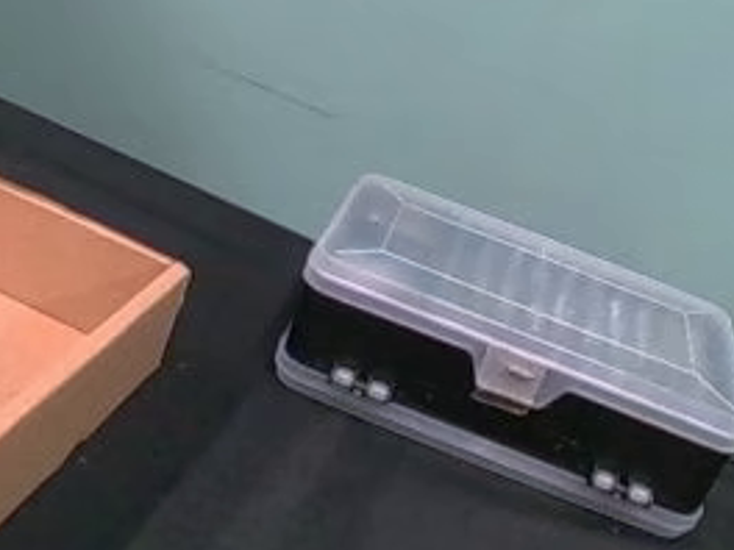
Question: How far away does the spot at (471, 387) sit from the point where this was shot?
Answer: 367 mm

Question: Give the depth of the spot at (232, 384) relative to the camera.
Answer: 371 mm

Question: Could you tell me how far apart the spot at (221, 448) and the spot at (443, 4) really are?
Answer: 426 mm

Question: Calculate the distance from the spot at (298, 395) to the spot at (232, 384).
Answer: 23 mm

